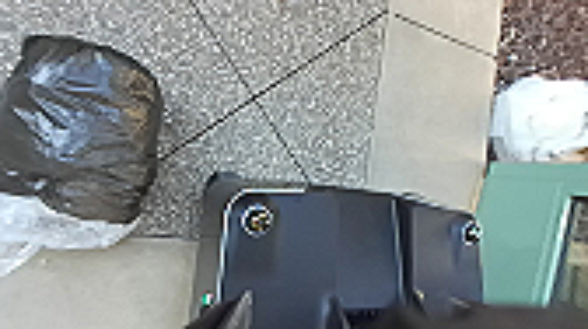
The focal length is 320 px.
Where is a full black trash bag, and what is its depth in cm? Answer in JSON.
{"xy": [82, 127], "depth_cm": 56.3}
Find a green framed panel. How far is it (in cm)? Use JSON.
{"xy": [526, 229], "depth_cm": 106.0}
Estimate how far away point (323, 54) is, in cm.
98.0
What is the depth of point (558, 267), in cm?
99.4
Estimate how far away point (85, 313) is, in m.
0.717
